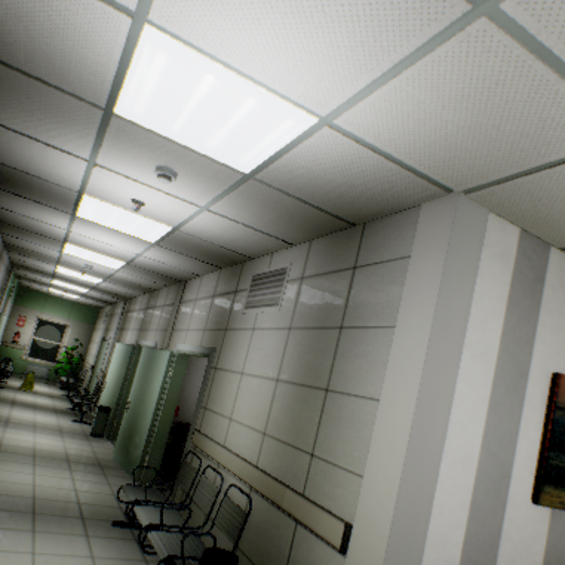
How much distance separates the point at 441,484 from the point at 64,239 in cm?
650

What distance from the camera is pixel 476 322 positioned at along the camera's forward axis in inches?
119

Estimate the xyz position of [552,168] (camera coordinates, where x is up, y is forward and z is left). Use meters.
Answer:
(0.57, 2.52, -1.37)

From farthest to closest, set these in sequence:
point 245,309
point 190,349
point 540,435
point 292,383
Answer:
point 190,349, point 245,309, point 292,383, point 540,435

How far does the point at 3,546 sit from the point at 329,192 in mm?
4006

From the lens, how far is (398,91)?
88.2 inches

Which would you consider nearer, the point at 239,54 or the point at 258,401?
the point at 239,54

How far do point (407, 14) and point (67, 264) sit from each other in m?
9.16

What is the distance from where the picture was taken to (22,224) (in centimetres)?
690

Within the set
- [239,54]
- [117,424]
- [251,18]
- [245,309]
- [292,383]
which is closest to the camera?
[251,18]

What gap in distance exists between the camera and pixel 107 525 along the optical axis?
193 inches

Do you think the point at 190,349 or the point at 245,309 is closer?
the point at 245,309

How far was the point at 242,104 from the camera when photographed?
263 cm

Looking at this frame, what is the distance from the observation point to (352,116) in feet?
8.21

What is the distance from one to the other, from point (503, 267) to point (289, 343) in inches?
73.7

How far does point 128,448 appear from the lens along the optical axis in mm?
7482

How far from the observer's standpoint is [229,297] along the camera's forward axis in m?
6.04

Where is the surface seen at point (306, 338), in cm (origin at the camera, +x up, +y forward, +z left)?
(-50, 403, -20)

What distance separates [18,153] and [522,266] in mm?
4121

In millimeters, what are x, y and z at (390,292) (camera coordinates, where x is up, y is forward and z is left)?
(-84, 3262, -732)

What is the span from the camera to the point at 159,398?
7.14 m

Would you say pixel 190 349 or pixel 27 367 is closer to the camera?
pixel 190 349

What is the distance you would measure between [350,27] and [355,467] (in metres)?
2.42
